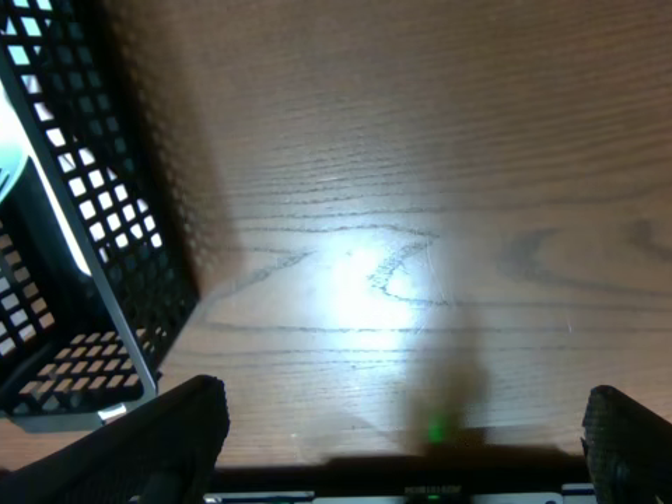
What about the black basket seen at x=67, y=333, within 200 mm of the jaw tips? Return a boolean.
False

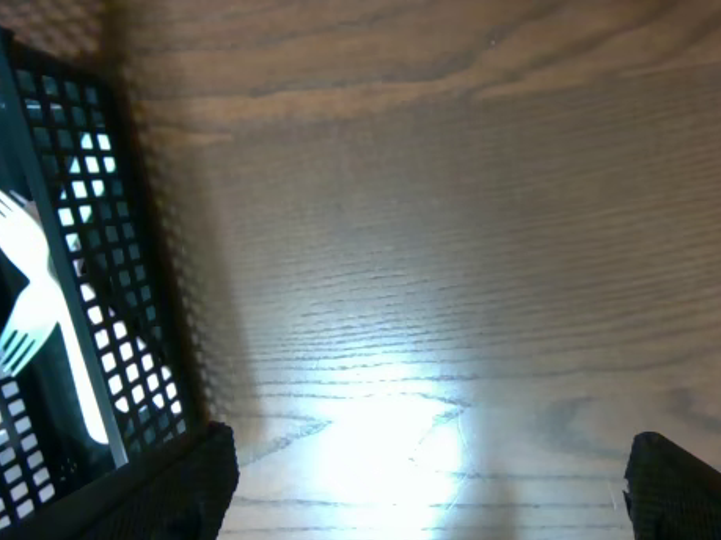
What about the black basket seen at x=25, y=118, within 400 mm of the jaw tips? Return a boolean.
True

